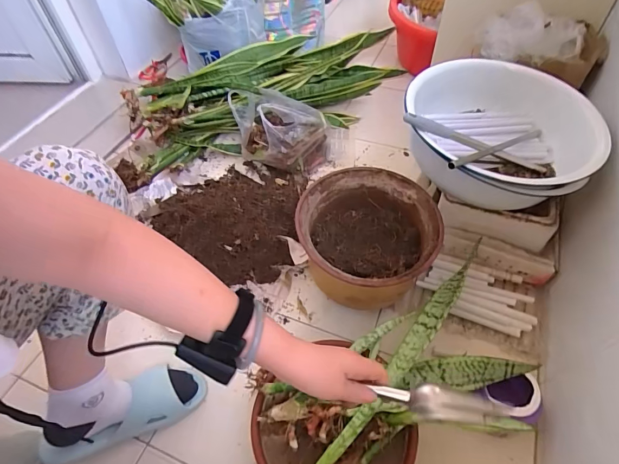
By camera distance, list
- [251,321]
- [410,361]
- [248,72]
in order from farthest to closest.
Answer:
1. [248,72]
2. [410,361]
3. [251,321]

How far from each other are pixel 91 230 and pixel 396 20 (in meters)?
1.268

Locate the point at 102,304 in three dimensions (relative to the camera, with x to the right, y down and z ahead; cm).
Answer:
(-26.6, 9.4, 48.9)

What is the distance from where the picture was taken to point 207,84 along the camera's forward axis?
1.127m

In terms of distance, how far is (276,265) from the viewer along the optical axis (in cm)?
84.0

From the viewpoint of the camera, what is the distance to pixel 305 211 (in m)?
0.717

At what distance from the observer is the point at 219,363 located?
417 millimetres

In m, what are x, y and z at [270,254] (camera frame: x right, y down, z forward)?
(-0.089, 0.052, 0.872)

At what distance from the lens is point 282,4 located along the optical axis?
51.07 inches

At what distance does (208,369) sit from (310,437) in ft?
0.798

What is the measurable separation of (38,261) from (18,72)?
4.527 ft

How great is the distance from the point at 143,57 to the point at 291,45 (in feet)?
1.722

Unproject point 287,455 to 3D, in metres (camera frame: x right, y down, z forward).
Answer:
(-0.034, 0.351, 0.597)

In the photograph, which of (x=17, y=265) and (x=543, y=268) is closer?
(x=17, y=265)

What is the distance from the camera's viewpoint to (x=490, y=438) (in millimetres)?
663

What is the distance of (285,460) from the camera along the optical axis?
23.24 inches

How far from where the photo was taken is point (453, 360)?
1.971ft

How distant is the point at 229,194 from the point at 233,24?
59.6cm

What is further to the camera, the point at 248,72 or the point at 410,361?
the point at 248,72

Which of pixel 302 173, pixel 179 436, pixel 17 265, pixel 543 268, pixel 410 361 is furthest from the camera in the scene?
pixel 302 173

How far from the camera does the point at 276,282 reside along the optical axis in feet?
2.702

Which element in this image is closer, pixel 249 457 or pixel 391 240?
pixel 249 457

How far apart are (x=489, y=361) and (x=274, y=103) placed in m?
0.758
